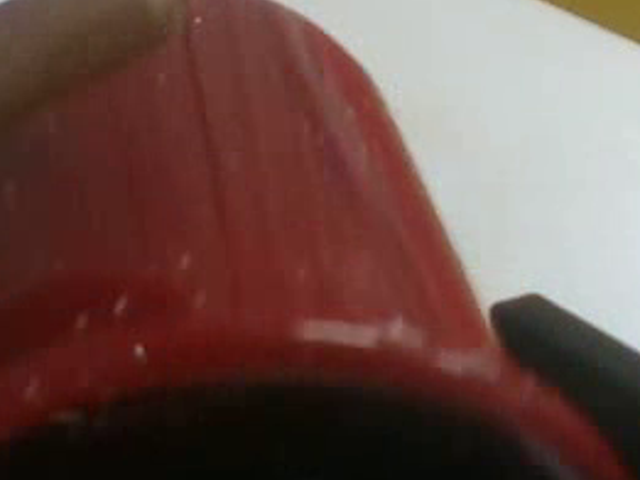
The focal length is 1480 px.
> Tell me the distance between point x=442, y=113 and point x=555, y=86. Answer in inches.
2.1 in.
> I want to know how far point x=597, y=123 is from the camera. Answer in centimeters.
58.3 cm.
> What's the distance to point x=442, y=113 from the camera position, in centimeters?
56.6 cm.
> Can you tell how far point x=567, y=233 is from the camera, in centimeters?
54.7 cm.
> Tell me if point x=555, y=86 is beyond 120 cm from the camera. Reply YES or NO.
NO.
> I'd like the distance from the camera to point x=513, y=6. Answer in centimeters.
61.1 cm.
